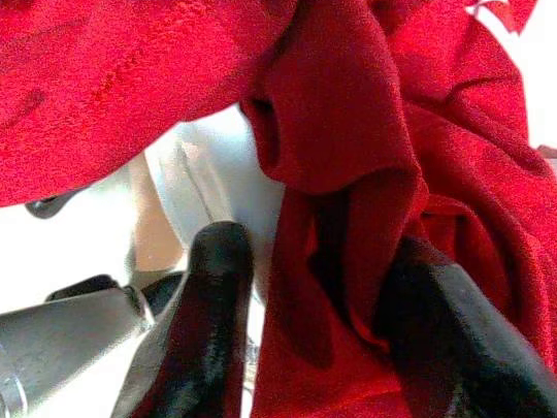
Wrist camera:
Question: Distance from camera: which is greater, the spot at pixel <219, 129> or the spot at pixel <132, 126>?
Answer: the spot at pixel <219, 129>

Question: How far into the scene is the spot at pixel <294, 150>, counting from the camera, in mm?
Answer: 88 millimeters

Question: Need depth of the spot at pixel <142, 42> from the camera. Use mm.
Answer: 64 millimeters

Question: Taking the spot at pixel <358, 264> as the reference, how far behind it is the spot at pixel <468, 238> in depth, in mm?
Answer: 21 millimeters

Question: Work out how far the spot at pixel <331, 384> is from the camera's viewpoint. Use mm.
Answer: 81 millimeters

